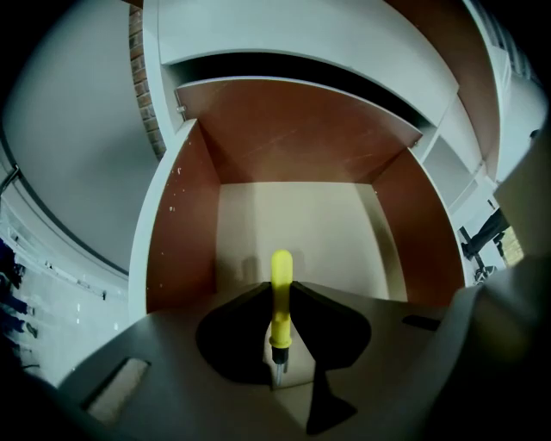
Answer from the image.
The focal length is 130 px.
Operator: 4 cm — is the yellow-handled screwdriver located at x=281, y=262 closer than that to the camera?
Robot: No.
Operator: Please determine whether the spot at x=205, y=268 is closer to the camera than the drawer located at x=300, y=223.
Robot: Yes.
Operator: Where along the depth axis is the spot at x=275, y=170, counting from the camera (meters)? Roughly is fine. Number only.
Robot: 0.17
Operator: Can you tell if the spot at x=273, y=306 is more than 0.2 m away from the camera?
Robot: No.
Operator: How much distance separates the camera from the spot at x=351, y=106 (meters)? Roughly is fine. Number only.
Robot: 0.09
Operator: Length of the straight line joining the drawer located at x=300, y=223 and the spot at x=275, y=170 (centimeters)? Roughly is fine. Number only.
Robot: 8
